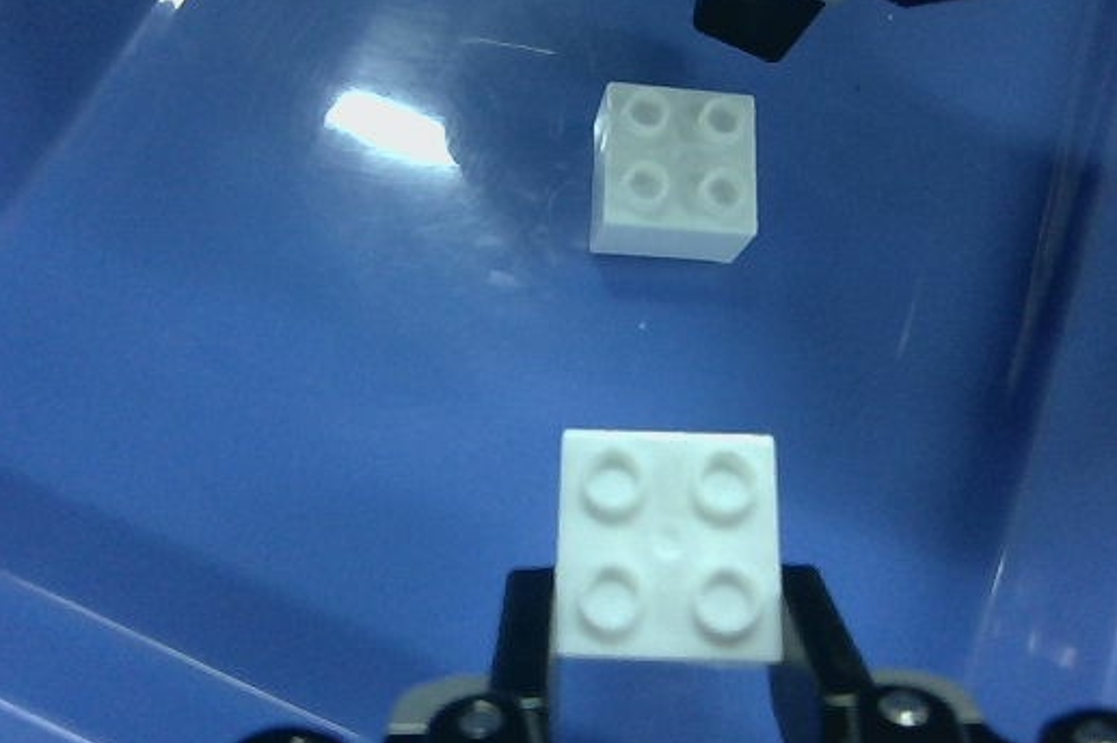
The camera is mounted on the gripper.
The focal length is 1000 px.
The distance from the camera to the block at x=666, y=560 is 14 cm.
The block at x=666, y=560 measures 3 cm across.
